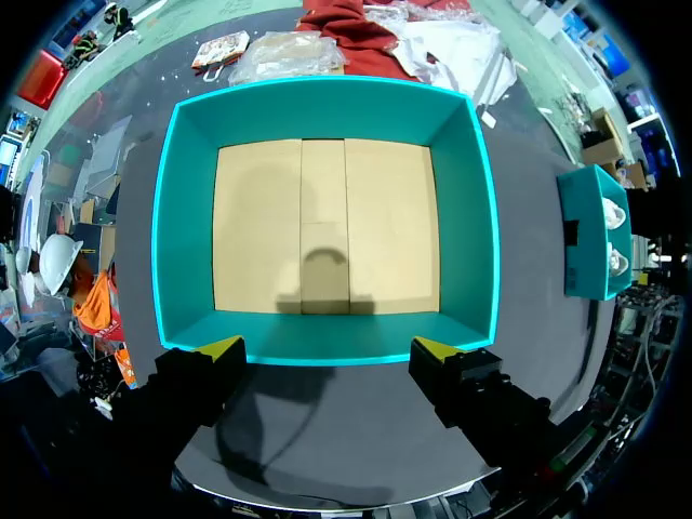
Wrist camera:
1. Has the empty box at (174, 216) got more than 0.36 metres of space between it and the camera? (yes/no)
no
